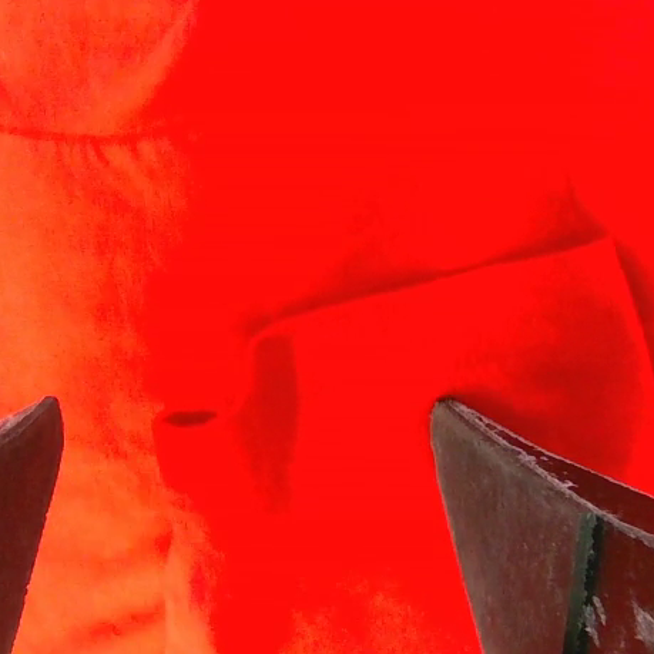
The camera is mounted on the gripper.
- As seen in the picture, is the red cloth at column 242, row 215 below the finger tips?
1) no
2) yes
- 1
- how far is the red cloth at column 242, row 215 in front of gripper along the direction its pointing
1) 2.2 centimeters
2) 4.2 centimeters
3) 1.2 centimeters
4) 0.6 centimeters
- 2
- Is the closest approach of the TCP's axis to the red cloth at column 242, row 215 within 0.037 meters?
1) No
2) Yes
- 2
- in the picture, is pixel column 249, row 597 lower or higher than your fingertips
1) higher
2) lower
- 2
